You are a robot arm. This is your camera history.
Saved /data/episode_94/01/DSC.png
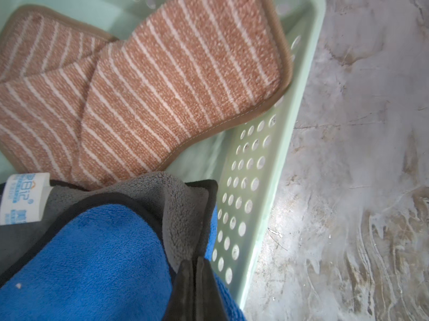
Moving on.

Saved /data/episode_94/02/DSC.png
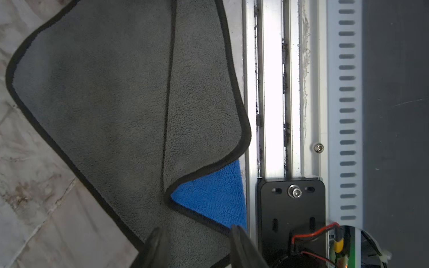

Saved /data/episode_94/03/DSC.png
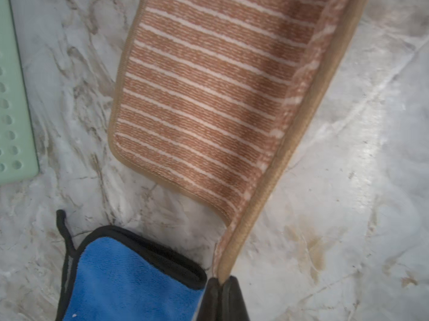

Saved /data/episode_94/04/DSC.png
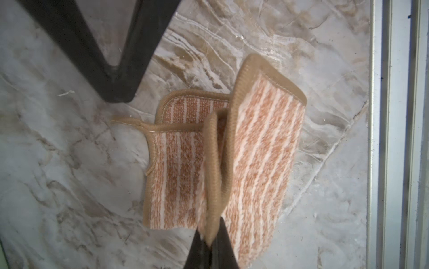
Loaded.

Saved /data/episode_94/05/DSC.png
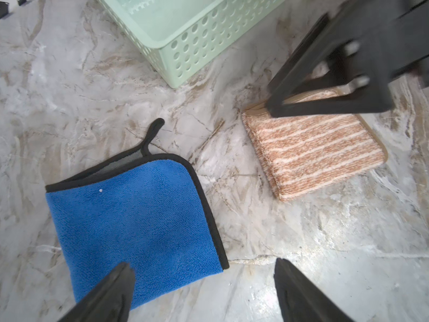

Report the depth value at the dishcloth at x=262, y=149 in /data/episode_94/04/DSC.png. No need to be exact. 0.12 m
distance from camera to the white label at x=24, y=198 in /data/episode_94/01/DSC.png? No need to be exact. 0.12 m
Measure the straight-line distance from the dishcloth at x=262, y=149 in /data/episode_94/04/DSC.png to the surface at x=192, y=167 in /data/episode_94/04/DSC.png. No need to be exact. 0.07 m
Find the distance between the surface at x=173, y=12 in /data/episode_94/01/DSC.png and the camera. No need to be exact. 0.11 m
